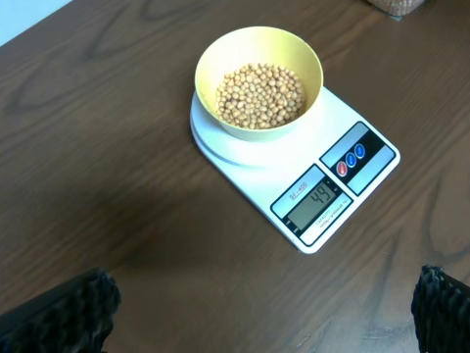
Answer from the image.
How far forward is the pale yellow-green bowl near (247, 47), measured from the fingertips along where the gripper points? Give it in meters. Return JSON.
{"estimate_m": 0.28}
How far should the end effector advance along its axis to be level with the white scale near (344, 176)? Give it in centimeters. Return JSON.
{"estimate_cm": 22}
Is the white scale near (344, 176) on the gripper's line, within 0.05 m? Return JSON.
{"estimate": false}
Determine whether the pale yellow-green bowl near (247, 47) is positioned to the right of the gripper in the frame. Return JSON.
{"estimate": false}
